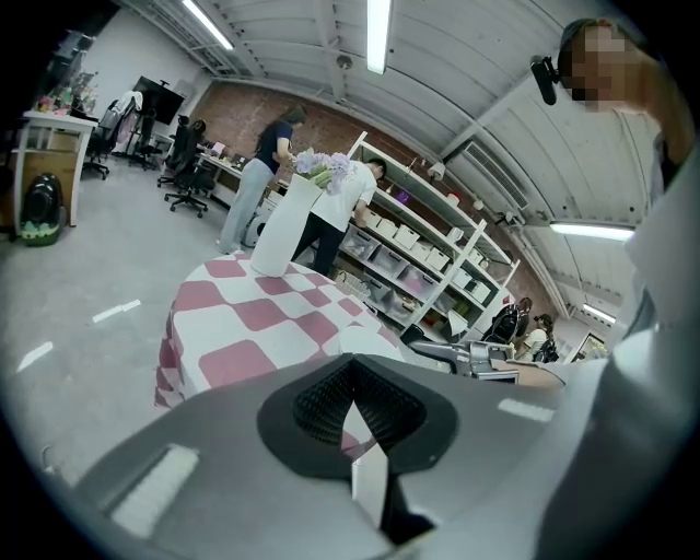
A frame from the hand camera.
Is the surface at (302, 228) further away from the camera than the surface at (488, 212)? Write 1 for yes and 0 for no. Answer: 0
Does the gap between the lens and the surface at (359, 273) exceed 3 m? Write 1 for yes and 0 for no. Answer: 0
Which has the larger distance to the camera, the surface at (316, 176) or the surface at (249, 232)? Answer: The surface at (249, 232).
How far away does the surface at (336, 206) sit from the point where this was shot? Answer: Roughly 1.43 m.
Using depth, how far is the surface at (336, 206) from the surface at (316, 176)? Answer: Roughly 1.23 m.
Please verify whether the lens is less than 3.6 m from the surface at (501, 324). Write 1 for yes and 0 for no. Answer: 1
